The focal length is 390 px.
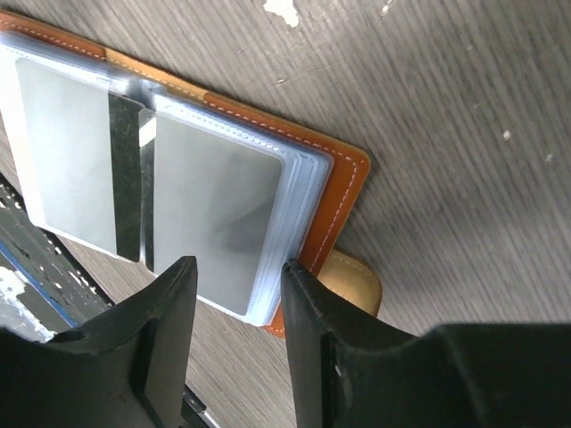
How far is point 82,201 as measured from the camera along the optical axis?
0.164 meters

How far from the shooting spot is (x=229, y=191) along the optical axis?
133 mm

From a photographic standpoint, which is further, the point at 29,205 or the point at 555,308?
the point at 29,205

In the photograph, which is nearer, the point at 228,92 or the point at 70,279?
the point at 228,92

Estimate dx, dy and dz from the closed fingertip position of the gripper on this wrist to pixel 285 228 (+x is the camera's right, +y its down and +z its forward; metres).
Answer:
(0.019, -0.015, -0.014)

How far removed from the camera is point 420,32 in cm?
9.9

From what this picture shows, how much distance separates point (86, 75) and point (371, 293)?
125 millimetres

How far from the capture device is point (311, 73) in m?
0.113

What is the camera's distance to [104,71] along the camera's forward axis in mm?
127

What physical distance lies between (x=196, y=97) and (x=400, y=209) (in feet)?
0.247

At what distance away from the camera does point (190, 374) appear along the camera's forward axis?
25.2cm

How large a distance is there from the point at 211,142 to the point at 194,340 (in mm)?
143

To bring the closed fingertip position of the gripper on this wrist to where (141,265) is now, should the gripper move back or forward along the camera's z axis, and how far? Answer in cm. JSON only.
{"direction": "forward", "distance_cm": 5.3}

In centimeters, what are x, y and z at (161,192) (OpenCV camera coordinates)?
(-4.8, -0.8, 14.4)

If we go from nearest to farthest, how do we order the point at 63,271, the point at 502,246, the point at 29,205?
the point at 502,246, the point at 29,205, the point at 63,271

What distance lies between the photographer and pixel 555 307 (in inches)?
5.00

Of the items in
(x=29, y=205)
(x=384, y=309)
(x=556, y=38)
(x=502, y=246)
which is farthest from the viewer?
(x=29, y=205)

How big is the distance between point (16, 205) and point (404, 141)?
22.3 cm

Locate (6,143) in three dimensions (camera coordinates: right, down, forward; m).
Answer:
(-0.145, -0.037, 0.186)

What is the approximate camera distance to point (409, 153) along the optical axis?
0.116 metres

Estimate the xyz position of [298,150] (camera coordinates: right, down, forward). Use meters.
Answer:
(0.004, -0.019, 0.117)

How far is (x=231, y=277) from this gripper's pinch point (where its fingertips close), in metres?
0.013

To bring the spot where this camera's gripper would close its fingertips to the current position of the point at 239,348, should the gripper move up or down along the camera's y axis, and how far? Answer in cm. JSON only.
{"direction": "down", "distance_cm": 5.4}

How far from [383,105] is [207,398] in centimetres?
23.2

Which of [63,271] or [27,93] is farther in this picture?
[63,271]

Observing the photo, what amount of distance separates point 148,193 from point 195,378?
0.158 metres

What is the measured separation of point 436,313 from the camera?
0.478ft
